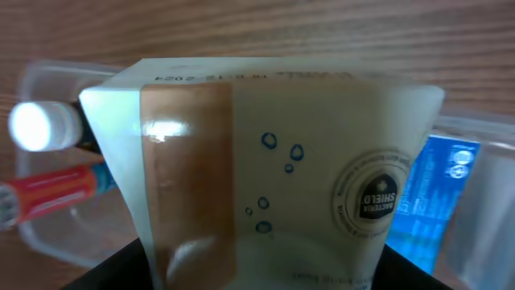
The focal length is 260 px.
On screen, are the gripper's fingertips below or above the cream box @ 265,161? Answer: below
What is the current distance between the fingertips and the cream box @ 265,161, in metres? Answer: 0.044 metres
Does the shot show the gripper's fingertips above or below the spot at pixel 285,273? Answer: above
